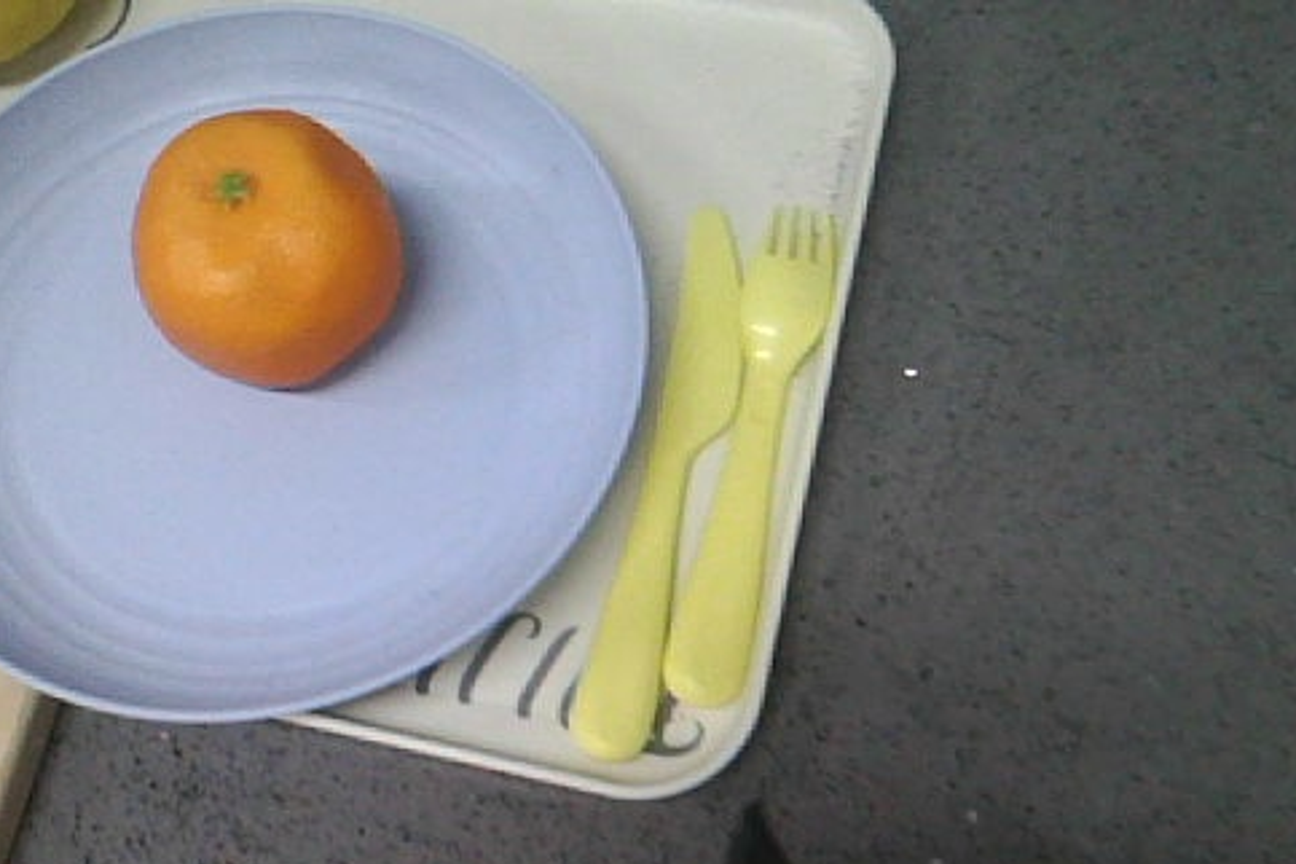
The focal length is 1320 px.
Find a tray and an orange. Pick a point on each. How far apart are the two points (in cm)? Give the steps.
Tray: at (741, 105), depth ≈ 40.6 cm
Orange: at (264, 229), depth ≈ 33.5 cm
Gap in the image plane ≈ 14.7 cm
Depth gap = 40.6 - 33.5 = 7.1 cm
Distance = √(gap in the image plane² + depth gap²) = √(14.7² + 7.1²) = 16.3 cm
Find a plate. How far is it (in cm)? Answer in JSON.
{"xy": [165, 537], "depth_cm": 38.2}
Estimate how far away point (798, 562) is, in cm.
36.6
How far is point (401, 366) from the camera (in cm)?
39.0
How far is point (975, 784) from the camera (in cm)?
34.6
